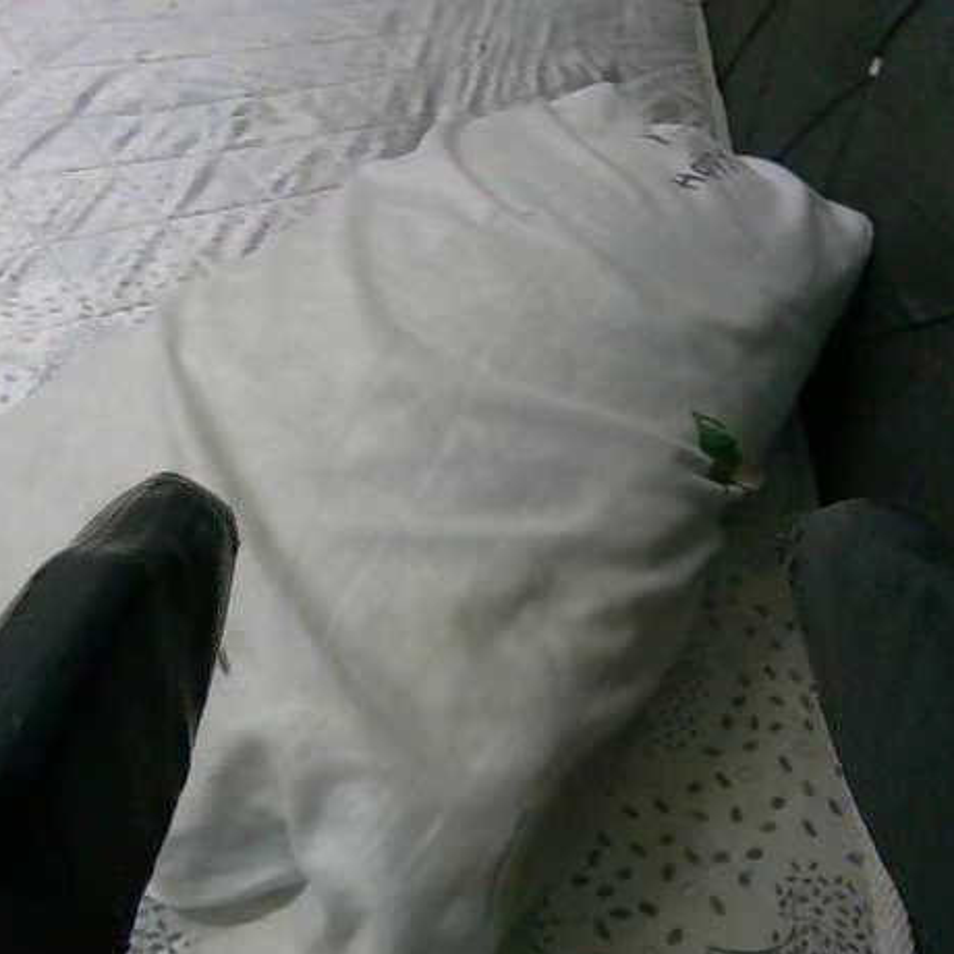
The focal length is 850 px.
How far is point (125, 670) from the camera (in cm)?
6.9
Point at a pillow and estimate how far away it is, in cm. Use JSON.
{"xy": [446, 417], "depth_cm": 35.5}
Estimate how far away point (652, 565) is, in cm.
35.9
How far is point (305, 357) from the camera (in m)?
0.372
